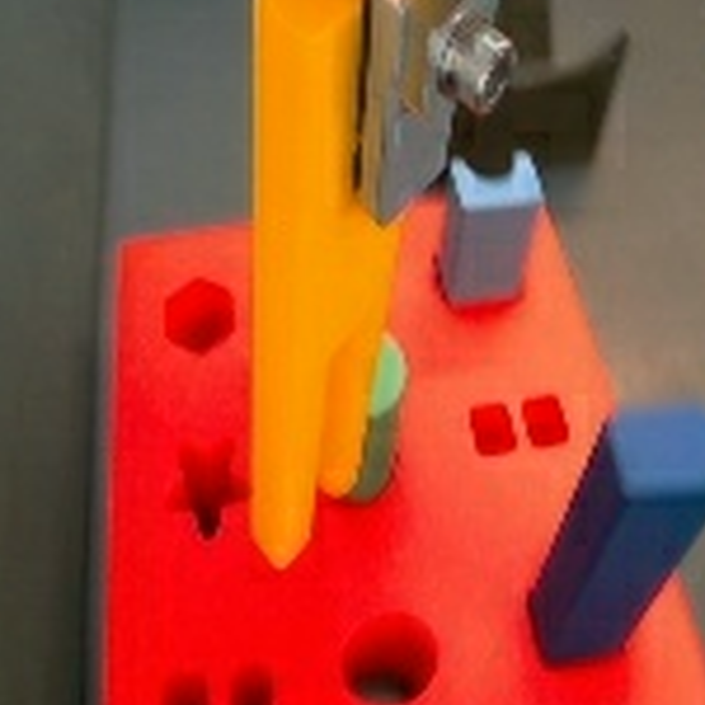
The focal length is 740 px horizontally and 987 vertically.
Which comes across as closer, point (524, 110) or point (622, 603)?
point (622, 603)

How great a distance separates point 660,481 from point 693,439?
1.6 cm

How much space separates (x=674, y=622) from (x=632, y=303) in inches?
6.97

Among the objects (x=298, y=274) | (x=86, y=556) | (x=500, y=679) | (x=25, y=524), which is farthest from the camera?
(x=86, y=556)

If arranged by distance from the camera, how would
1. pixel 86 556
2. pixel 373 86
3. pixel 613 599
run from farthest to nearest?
pixel 86 556 → pixel 613 599 → pixel 373 86

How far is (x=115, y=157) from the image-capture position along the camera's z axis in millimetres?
480

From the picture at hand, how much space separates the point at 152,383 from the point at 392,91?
9.61 inches

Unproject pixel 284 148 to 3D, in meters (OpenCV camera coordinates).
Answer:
(-0.012, -0.028, 0.131)

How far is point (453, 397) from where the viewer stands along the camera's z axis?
1.134ft

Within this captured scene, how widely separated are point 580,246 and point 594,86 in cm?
7.4

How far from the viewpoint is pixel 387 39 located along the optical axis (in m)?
0.118

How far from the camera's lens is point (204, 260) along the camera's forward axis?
14.80 inches

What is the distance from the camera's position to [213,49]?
53.7cm

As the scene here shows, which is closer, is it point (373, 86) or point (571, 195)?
point (373, 86)

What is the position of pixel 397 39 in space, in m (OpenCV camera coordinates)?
(0.007, -0.038, 0.117)

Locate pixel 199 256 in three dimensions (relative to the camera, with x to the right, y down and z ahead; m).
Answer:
(-0.079, -0.038, 0.378)

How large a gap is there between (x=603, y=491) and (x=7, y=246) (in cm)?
30.5

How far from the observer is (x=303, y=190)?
0.443ft

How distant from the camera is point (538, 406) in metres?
0.351

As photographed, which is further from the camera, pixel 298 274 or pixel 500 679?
pixel 500 679

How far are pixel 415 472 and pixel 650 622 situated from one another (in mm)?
102

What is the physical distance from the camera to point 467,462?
331 millimetres

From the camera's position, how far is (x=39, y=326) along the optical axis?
375mm
